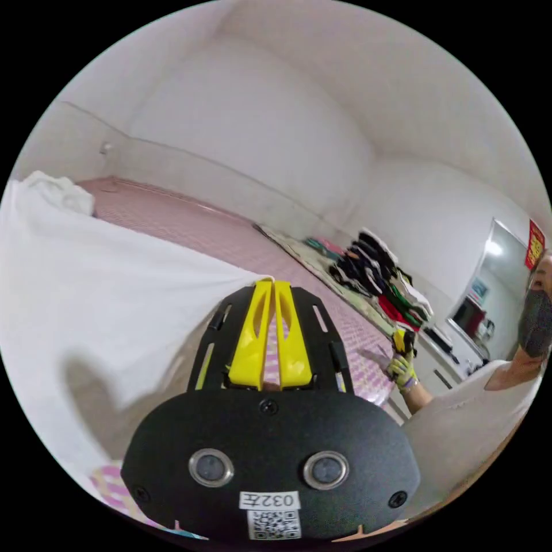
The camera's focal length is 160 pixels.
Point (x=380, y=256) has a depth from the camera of 114 cm.
